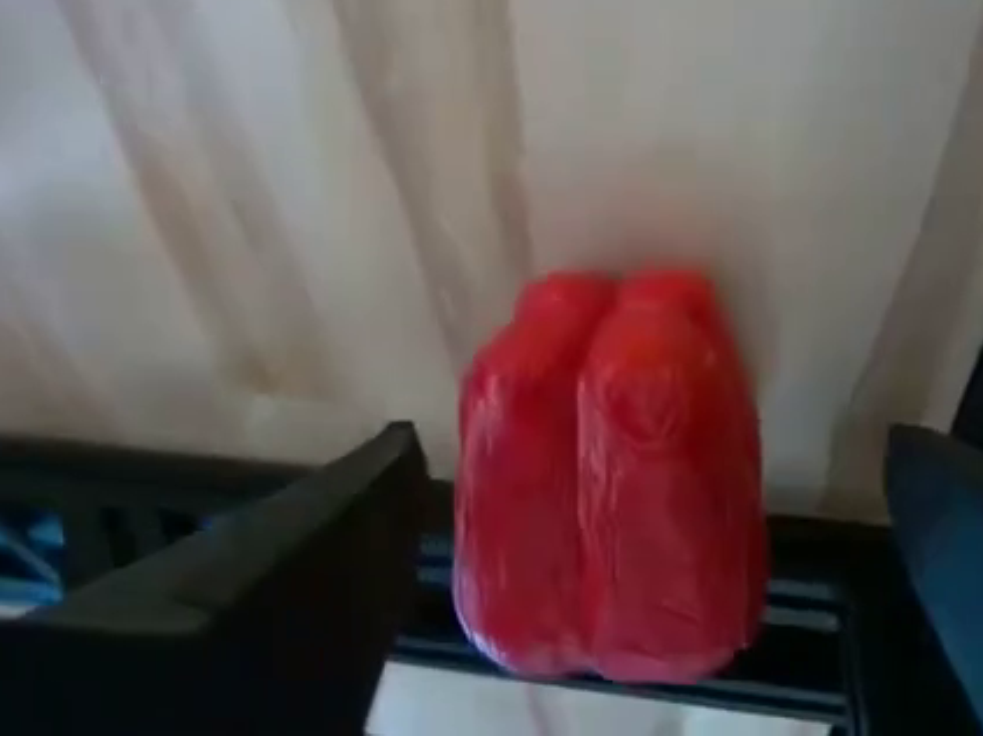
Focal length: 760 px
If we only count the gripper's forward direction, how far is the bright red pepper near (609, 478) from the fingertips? 9 millimetres.
